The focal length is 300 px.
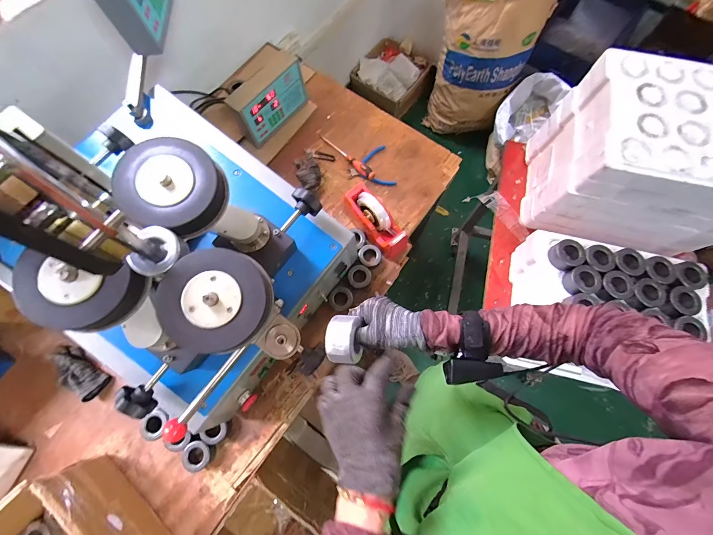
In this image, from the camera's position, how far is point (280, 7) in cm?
137.2

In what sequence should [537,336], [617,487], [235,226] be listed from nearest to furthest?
[617,487], [537,336], [235,226]

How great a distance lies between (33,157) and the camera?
41.7 centimetres

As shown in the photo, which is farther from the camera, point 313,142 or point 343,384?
point 313,142

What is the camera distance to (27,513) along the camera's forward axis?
0.660 m

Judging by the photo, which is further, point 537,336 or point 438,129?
point 438,129

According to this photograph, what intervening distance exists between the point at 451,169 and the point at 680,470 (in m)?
0.817

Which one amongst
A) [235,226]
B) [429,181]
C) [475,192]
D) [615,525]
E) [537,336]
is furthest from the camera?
[475,192]

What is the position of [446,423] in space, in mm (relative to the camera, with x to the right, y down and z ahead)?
(151, 260, 507)

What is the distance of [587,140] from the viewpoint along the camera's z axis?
624mm

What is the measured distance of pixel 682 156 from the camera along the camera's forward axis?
54.8cm

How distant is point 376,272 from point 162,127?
605 millimetres

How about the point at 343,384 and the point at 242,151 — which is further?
the point at 242,151

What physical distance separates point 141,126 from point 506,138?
4.454ft

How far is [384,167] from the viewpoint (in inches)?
36.04

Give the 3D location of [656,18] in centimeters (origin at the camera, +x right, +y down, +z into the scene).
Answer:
(147.1, -122.2, 148.9)

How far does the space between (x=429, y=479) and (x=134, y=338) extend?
483 mm

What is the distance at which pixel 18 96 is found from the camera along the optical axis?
0.628m

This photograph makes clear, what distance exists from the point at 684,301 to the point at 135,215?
1006mm

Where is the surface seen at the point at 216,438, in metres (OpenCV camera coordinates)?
(-0.317, 0.387, 0.686)

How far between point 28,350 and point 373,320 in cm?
92.5

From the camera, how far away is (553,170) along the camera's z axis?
2.383 feet

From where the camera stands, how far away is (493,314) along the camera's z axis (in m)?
0.394
